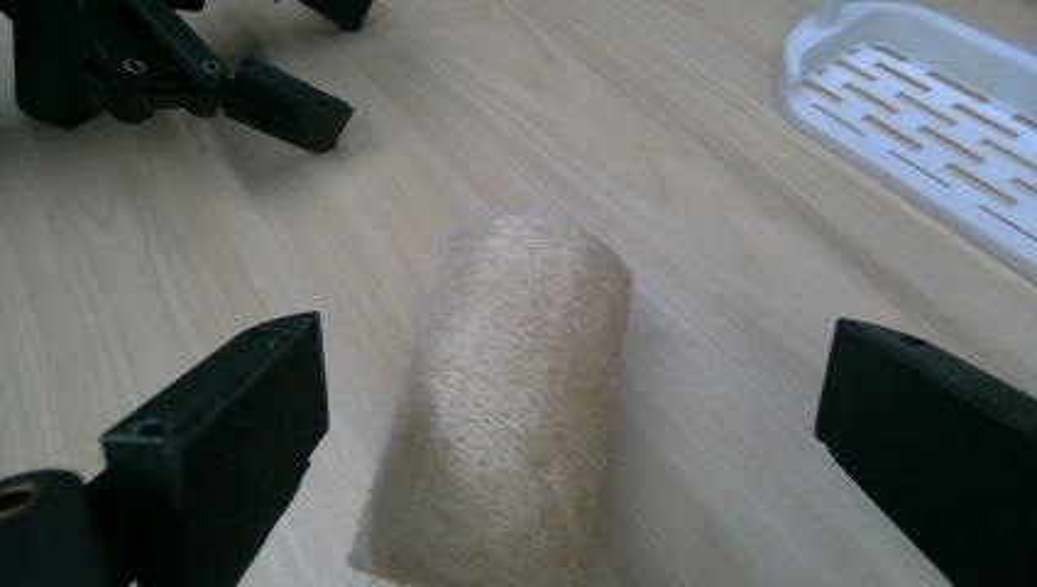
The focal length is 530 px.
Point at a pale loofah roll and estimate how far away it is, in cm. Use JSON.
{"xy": [480, 509], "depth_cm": 9.4}
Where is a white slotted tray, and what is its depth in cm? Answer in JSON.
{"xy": [906, 89], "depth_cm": 19.7}
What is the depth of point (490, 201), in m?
0.192
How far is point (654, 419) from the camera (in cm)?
14.6
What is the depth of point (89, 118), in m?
0.244
